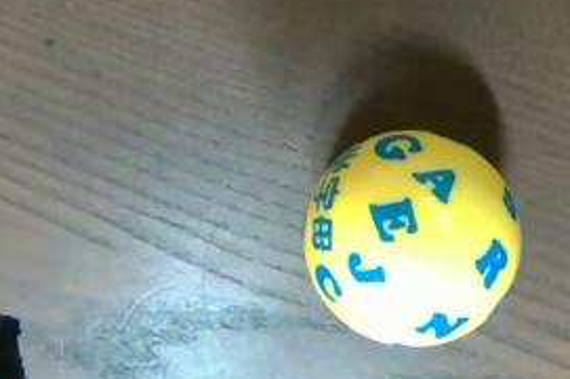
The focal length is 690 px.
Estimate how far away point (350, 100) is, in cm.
24.4
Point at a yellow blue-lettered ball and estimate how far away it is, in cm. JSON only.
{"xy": [411, 215], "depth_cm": 18.4}
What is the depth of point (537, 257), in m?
0.249
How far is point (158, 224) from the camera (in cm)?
24.5
